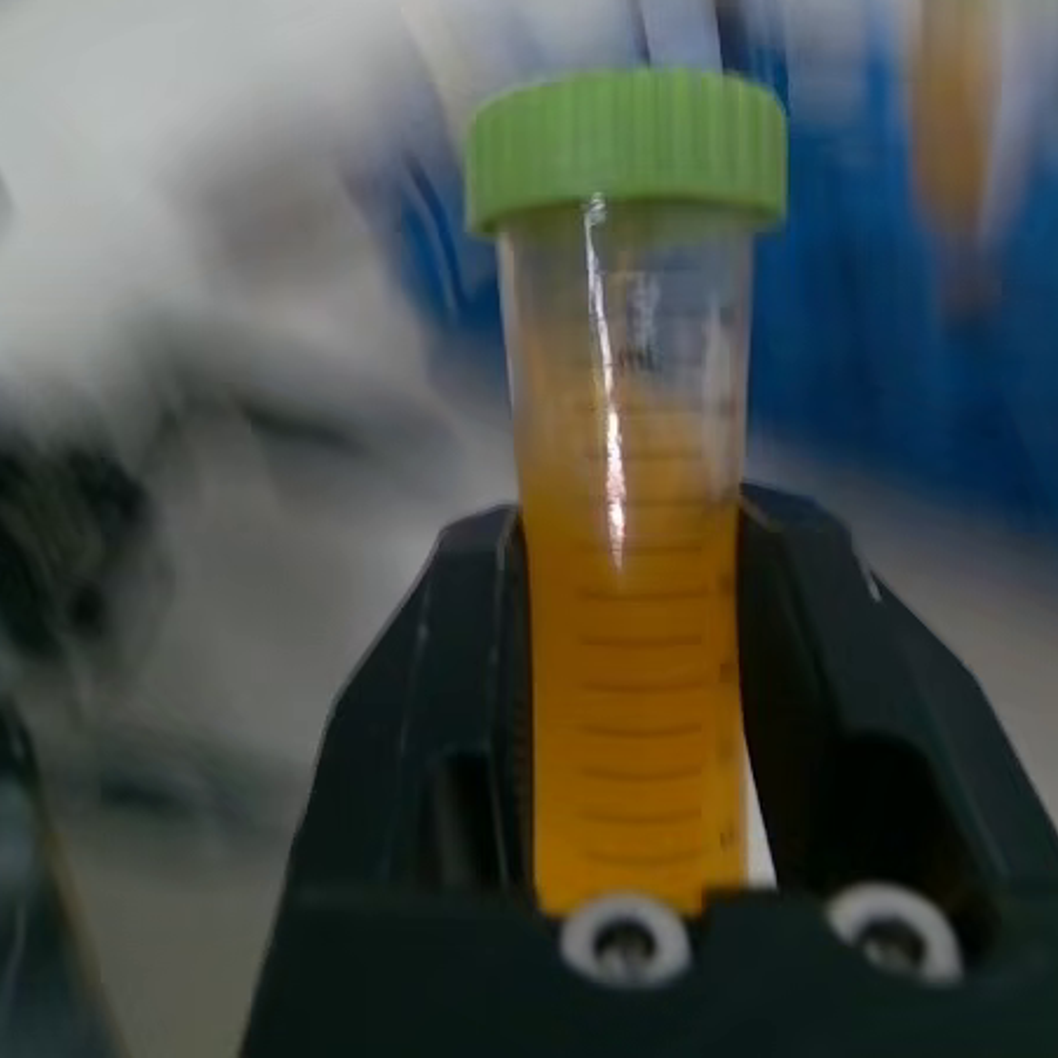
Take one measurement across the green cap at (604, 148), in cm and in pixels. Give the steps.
True size ≈ 3.1 cm
Edge pixels: (467, 153), (783, 142)
Size in pixels = √((783 − 467)² + (153 − 142)²) = 316 px
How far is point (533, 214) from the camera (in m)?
0.088
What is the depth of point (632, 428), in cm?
9.0
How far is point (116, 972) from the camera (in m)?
0.209
